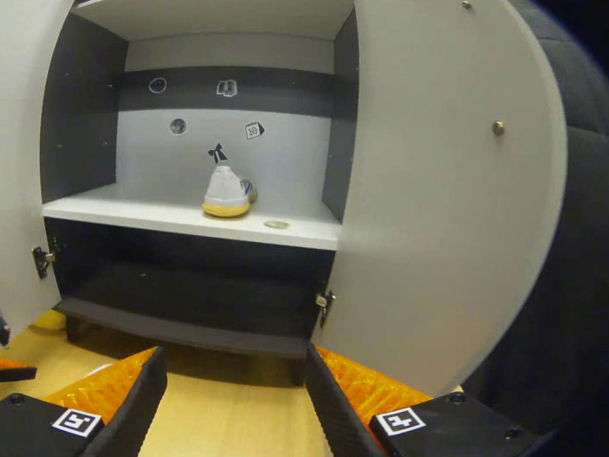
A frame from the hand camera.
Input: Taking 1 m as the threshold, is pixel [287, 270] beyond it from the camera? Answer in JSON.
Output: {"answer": false}
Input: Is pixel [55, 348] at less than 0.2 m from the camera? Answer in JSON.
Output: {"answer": false}
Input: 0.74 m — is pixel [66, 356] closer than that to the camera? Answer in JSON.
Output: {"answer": true}
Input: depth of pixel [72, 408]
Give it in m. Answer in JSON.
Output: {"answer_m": 0.050}
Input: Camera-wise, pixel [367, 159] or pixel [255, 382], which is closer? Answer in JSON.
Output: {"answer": "pixel [367, 159]"}
